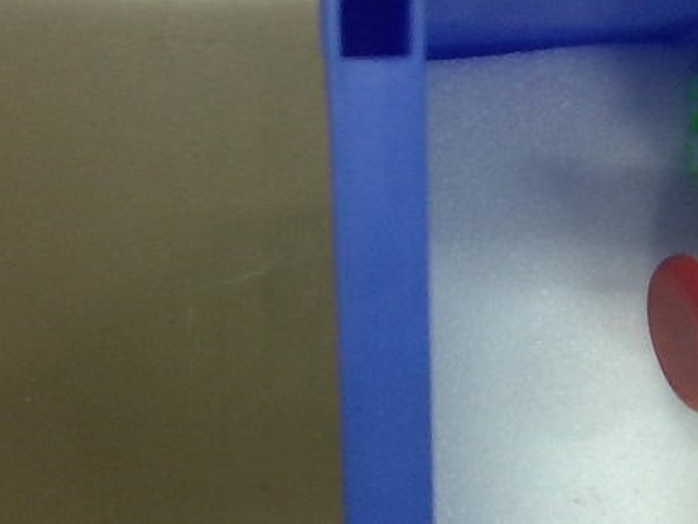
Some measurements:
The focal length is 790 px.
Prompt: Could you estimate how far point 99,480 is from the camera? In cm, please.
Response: 33.6 centimetres from the camera.

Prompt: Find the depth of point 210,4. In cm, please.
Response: The camera is 31.1 centimetres from point 210,4.

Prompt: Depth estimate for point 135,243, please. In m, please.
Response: 0.323 metres.

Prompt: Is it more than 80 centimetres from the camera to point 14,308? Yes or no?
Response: no

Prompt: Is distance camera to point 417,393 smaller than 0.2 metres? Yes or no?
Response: yes

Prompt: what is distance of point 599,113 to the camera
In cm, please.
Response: It's about 27.0 centimetres away.

